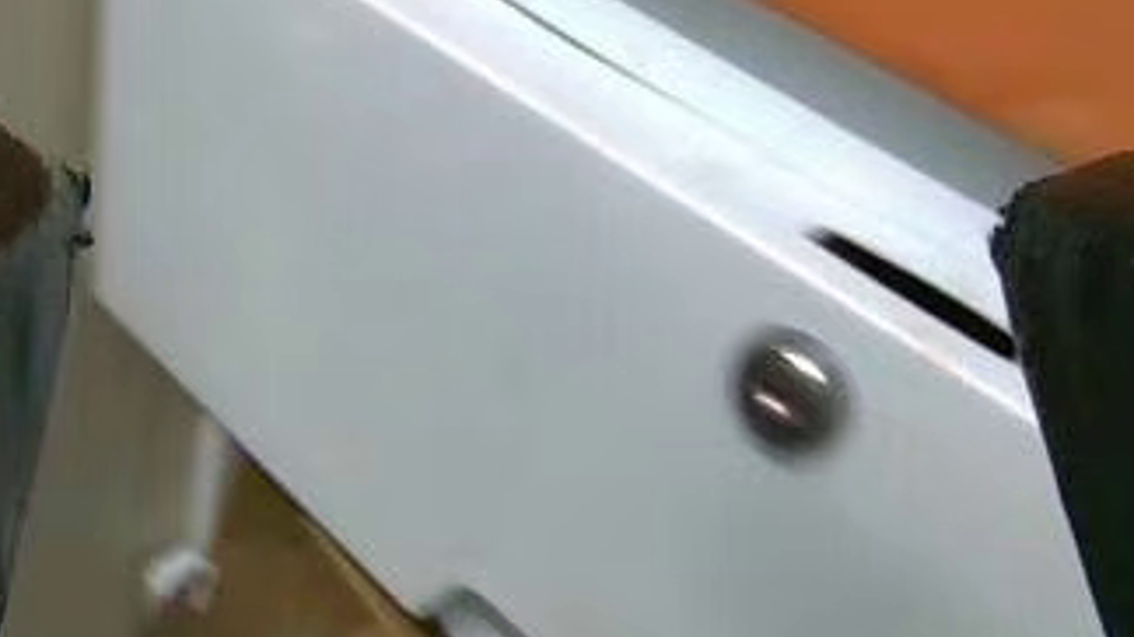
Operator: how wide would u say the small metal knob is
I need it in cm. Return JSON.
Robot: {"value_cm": 1.9}
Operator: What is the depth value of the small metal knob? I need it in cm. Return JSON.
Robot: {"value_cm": 22.8}
